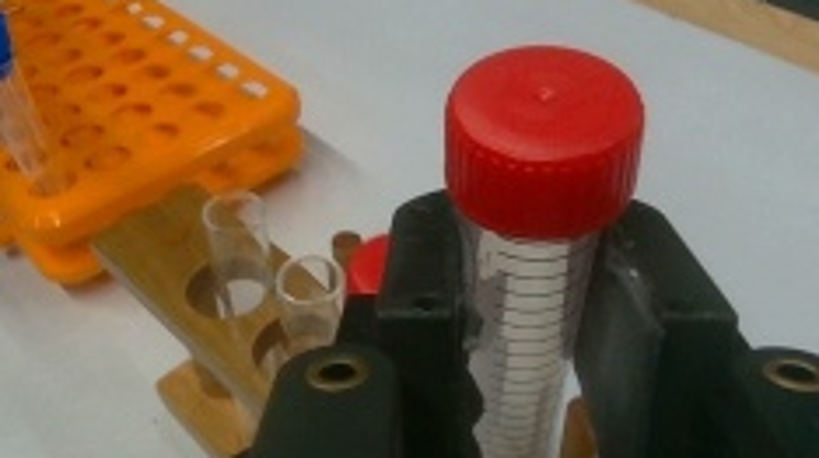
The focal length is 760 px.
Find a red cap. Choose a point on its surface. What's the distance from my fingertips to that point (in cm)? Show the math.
Where the fingertips would meet: pixel (506, 274), depth ~ 11.2 cm
Red cap: pixel (544, 127), depth ~ 6.5 cm
Ahead = object depth - fingertip depth = 6.5 - 11.2 = -4.7 cm
Right of the fingertips ~ -0.1 cm
Down from the fingertips ~ -1.6 cm
Total distance = sqrt(ahead**2 + right**2 + down**2) = sqrt((-4.7)**2 + (-0.1)**2 + (-1.6)**2) = 5.0 cm
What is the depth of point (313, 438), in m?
0.06
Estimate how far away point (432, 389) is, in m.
0.08
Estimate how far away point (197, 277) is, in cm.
20.2
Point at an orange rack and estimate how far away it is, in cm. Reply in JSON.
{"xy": [166, 113], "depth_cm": 32.5}
